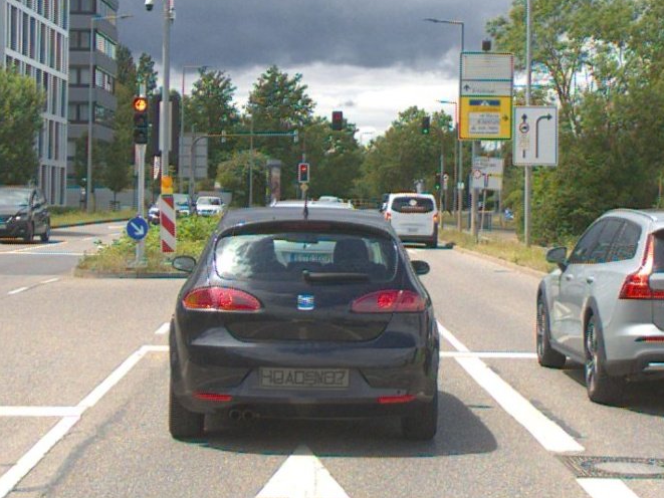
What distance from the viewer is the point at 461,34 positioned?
3094 inches

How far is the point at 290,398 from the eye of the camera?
957 cm

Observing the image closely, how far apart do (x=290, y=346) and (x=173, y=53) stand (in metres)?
29.4

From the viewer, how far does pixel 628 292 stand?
11.9 metres

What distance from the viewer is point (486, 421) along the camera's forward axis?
450 inches

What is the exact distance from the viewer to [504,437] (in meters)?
10.6

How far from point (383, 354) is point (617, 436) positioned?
2115 mm

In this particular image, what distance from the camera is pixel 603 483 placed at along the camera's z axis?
29.2 feet

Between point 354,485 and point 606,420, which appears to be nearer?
point 354,485

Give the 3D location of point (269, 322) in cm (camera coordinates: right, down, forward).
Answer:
(-38, 42, 976)

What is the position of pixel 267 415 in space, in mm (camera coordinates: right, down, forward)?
(-380, 936, 9640)

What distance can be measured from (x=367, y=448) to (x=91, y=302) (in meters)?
13.9

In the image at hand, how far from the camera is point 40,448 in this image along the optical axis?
32.5ft

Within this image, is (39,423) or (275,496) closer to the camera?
(275,496)

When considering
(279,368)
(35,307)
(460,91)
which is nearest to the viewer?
(279,368)

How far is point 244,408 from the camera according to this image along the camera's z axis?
998cm

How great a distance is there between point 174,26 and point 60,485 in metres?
30.4

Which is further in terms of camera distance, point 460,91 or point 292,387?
point 460,91

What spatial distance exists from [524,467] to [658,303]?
2.78 metres

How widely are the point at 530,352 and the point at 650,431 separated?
5696mm

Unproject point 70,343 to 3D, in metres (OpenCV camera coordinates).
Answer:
(-2.72, 0.94, 16.93)

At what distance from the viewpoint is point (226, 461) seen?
9540 millimetres

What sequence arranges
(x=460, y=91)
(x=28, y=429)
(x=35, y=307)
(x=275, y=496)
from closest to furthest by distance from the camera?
(x=275, y=496)
(x=28, y=429)
(x=35, y=307)
(x=460, y=91)
